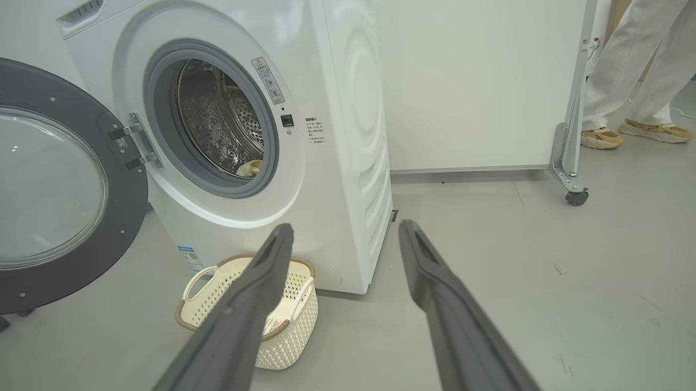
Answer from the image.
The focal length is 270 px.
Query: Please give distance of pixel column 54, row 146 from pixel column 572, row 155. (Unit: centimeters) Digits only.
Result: 149.8
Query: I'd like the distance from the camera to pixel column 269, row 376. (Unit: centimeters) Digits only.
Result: 55.6
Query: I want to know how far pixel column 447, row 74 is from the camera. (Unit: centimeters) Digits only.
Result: 96.2
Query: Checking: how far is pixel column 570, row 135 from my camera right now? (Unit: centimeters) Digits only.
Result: 97.7
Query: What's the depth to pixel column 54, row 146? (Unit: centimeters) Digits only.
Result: 46.3
